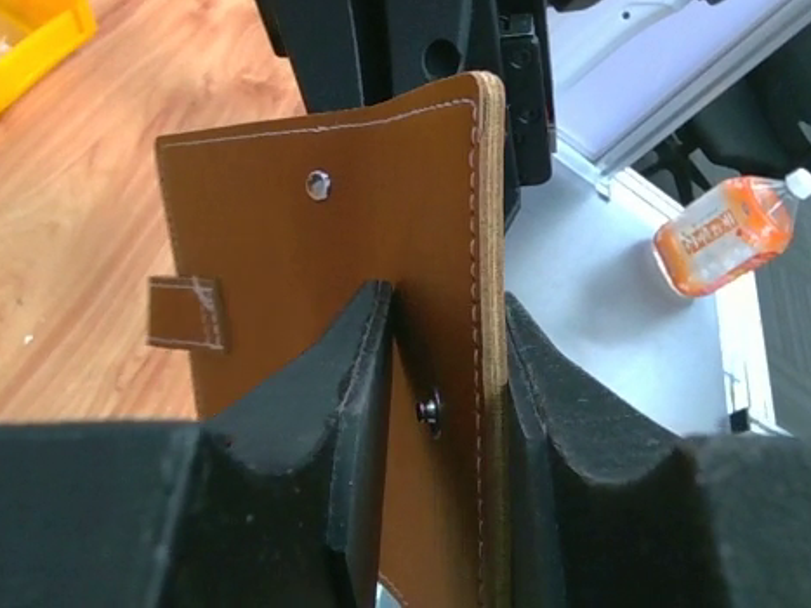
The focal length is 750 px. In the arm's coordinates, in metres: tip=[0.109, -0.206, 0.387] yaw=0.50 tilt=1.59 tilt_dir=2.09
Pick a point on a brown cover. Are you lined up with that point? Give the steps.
Brown cover: at (280, 251)
Going straight down, the gripper lands: below the image
Offset right in the image ≈ -0.026 m
Offset up in the image ≈ 0.020 m
Image right, in the arm's axes = (cos(yaw), sin(yaw)) = (cos(0.50), sin(0.50)) = (0.878, 0.479)
Image up, in the arm's axes = (-sin(yaw), cos(yaw)) = (-0.479, 0.878)
Move = offset right × image right + offset up × image up = -0.026 × (0.878, 0.479) + 0.020 × (-0.479, 0.878) = (-0.032, 0.005) m
Target = tip + move = (0.109, -0.206) + (-0.032, 0.005) = (0.077, -0.201) m
Length of the move = √((-0.032)² + 0.005²) = 0.032 m
Lined up (within 0.02 m)? 0.032 ≥ 0.02, so no
